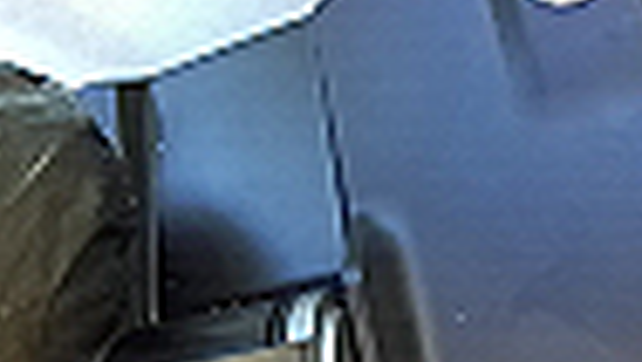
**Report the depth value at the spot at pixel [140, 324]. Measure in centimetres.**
45.6

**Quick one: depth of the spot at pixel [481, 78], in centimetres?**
42.7

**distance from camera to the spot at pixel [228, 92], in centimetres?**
55.8

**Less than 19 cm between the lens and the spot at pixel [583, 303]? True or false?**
false

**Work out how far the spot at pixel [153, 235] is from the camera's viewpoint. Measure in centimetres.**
52.5

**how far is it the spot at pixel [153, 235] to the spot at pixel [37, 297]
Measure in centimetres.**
20.2

